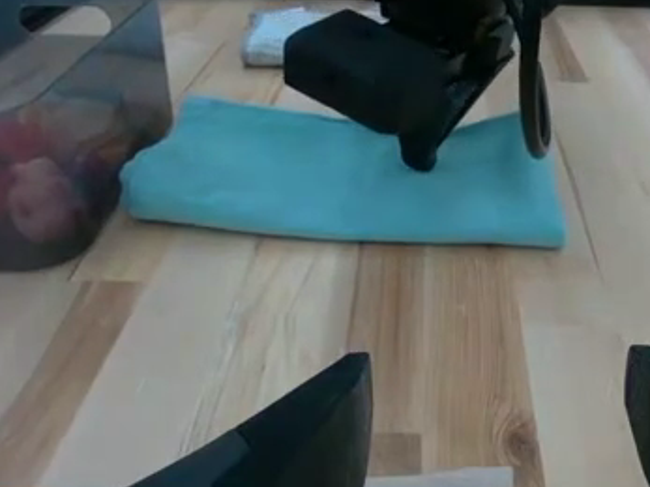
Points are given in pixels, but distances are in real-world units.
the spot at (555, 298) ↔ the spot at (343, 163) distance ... 15 cm
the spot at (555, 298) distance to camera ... 28 cm
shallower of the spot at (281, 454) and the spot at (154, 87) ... the spot at (281, 454)
